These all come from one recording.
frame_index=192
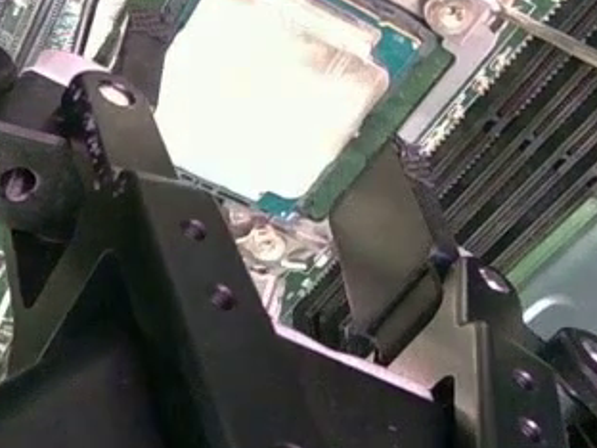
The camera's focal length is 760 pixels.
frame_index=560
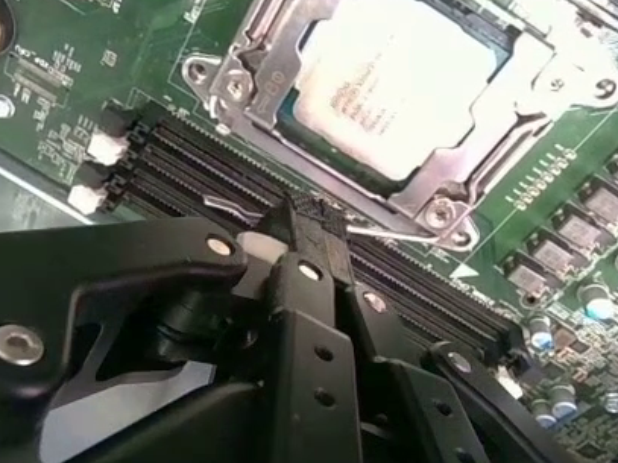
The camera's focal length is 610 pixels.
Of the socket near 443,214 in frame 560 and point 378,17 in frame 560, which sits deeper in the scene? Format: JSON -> {"answer": "socket near 443,214 in frame 560"}
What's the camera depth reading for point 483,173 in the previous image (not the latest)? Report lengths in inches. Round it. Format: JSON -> {"answer_in": 7}
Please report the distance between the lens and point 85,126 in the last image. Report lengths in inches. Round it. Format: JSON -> {"answer_in": 8}
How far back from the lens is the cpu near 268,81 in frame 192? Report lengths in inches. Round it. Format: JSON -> {"answer_in": 6}
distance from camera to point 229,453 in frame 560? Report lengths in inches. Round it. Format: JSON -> {"answer_in": 3}
